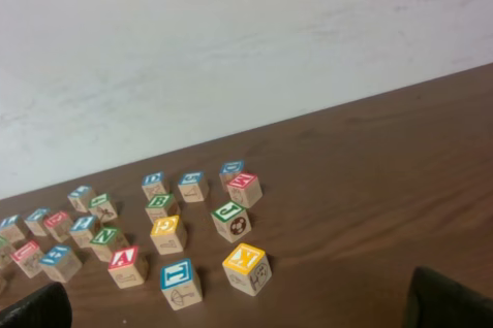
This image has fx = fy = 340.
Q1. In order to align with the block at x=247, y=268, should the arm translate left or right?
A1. It's right for the block at x=247, y=268.

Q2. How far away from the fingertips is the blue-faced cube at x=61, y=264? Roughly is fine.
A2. About 36 cm.

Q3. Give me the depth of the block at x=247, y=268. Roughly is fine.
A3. About 29 cm.

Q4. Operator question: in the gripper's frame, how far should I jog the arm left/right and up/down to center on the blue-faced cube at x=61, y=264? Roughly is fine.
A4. Go 20 cm left and 17 cm down.

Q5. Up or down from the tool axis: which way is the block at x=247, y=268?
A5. It's down.

